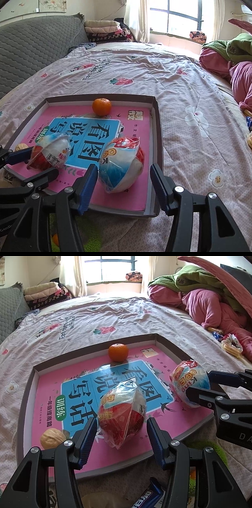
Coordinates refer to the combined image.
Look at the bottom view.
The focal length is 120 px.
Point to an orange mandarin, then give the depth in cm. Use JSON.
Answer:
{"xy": [118, 352], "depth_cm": 22.5}

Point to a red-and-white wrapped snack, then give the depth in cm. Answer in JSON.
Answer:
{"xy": [122, 411], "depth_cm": 10.0}

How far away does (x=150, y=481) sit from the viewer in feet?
0.316

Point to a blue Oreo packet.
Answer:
[148,498]

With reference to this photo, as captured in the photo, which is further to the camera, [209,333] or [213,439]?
[209,333]

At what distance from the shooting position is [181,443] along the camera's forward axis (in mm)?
71

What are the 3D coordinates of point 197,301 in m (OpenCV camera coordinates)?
(0.385, -0.444, 0.453)

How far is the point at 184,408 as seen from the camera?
6.24 inches

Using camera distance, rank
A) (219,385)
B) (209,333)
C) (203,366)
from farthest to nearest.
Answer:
(209,333), (203,366), (219,385)

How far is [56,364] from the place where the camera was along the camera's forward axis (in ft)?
0.742

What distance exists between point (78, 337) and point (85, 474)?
1.159 ft

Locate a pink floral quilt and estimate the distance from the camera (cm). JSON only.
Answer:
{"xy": [78, 320], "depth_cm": 43.9}

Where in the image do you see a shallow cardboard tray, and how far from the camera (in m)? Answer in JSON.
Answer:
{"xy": [27, 395], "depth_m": 0.158}

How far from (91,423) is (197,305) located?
0.712 meters

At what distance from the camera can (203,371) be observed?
13.6cm

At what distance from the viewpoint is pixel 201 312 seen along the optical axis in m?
0.463

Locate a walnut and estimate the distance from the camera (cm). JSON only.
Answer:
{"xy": [53, 438], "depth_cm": 10.5}

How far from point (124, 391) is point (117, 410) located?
0.022 m

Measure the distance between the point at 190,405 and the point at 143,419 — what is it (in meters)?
0.080

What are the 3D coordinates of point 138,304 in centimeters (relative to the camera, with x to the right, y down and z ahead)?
(7.9, -46.1, 60.4)

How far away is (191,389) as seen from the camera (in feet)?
0.417

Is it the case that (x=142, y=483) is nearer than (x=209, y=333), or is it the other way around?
(x=142, y=483)

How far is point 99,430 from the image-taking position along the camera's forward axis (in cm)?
14.1
